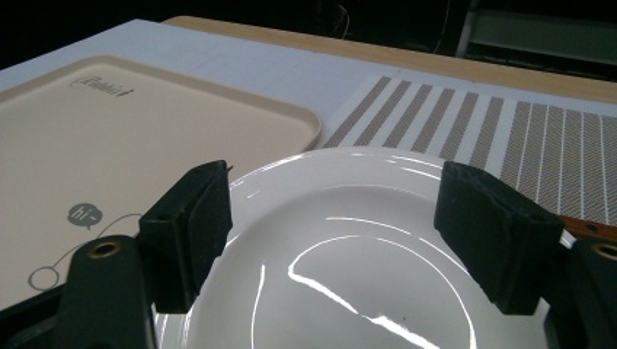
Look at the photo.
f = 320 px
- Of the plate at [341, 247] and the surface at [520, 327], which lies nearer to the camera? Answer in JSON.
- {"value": "surface at [520, 327]"}
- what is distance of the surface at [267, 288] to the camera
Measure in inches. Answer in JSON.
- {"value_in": 7}
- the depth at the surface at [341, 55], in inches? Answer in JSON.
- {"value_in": 17}
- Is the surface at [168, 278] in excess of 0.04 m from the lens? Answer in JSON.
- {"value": true}
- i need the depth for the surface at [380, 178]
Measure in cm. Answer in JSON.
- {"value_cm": 20}
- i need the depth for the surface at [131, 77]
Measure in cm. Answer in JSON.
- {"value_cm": 40}
